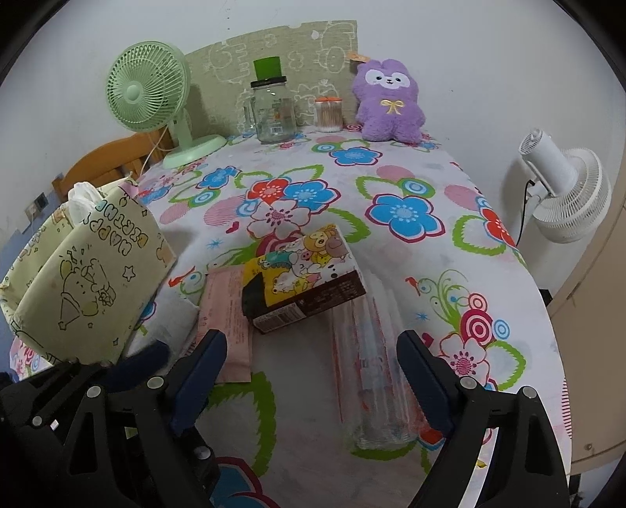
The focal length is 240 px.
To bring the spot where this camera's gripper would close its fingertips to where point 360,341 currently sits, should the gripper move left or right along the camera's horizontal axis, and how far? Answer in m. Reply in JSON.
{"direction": "right", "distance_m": 0.030}

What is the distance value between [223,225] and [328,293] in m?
0.17

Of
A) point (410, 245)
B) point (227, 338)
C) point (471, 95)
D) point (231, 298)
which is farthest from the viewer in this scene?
point (471, 95)

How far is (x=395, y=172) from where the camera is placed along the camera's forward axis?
0.30 meters

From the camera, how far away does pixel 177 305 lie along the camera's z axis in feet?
0.56

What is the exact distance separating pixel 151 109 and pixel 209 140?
0.620 feet

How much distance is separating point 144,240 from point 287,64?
0.53 m

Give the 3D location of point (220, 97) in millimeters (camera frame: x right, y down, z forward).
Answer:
(-241, -451, 489)

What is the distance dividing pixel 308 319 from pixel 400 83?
472 millimetres

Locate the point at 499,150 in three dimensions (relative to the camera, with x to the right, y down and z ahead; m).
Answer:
(0.521, -0.326, 0.454)

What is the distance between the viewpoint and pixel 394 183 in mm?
274

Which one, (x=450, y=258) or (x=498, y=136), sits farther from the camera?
(x=498, y=136)

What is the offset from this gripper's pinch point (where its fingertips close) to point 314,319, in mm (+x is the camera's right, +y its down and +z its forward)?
(1, -3, 27)

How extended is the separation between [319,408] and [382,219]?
0.18 m

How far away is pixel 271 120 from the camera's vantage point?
0.40 meters

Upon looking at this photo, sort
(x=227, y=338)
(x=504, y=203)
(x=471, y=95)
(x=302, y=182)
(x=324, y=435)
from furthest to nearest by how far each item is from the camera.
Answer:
1. (x=504, y=203)
2. (x=471, y=95)
3. (x=302, y=182)
4. (x=227, y=338)
5. (x=324, y=435)

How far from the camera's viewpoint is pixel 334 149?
37.8cm

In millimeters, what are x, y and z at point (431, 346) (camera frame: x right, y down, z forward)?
(76, 49, 132)

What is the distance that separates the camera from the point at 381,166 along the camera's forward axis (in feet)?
1.03

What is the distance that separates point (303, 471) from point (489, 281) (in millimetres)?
189

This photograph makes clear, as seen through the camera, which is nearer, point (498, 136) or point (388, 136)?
point (388, 136)

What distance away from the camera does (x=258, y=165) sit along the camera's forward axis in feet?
1.17

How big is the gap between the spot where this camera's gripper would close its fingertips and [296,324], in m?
0.03

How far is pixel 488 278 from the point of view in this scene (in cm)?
16.0

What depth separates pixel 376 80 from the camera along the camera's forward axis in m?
0.35

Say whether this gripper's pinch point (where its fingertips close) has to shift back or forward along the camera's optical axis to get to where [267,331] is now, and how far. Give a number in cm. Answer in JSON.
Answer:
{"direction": "forward", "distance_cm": 1.9}
